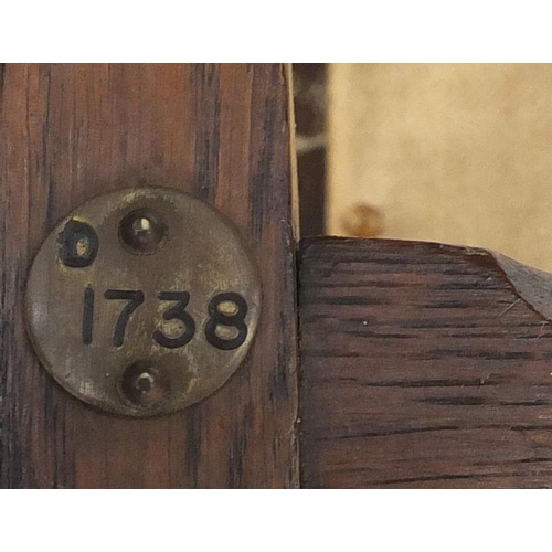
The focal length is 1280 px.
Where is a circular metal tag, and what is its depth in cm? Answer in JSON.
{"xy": [142, 300], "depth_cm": 13.8}
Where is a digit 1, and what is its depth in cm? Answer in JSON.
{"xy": [88, 316], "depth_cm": 13.8}
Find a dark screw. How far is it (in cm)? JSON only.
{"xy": [144, 385], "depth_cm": 13.6}
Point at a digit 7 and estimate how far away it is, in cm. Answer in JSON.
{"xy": [125, 311], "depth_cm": 13.8}
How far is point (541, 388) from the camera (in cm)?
14.1
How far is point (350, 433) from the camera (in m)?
0.141
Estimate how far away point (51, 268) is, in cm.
13.8
